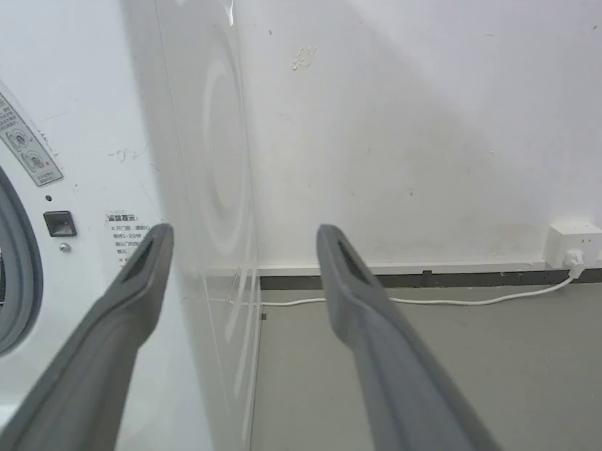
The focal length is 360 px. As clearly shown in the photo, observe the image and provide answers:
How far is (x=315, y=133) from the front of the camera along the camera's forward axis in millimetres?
744

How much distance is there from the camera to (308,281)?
915 mm

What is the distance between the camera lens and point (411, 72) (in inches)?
27.62

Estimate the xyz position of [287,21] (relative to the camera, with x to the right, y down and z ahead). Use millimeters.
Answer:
(-24, -377, 648)

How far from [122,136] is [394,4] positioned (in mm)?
619

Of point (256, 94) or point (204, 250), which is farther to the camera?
point (256, 94)

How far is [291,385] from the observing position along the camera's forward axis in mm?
694

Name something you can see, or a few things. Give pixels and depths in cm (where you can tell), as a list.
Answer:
- white cable [440, 302]
- wall socket [573, 243]: 86.4 cm

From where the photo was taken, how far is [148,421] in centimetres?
33.4

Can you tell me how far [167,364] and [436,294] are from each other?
2.404 feet

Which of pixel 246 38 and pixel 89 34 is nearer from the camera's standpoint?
pixel 89 34

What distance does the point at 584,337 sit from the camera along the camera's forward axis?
30.99 inches

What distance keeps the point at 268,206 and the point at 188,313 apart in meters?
0.553

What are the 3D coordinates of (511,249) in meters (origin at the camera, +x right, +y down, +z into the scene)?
(0.464, 0.053, 0.886)

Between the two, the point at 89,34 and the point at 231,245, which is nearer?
the point at 89,34

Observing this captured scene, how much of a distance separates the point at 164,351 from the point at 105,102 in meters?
0.203

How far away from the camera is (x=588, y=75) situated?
0.726 m

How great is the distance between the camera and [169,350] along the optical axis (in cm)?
28.7
